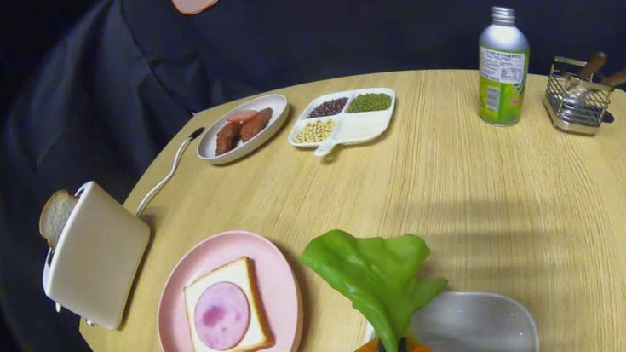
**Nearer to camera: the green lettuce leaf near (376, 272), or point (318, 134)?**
The green lettuce leaf near (376, 272) is nearer.

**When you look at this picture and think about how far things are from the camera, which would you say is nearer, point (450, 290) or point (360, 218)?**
Point (450, 290).

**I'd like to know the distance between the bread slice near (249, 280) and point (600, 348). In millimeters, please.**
Somewhere around 331 mm.

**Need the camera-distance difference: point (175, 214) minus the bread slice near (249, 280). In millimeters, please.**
About 202 mm further away.

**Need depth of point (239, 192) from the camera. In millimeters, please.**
414 mm, roughly.

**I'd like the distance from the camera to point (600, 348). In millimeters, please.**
About 83 mm from the camera.

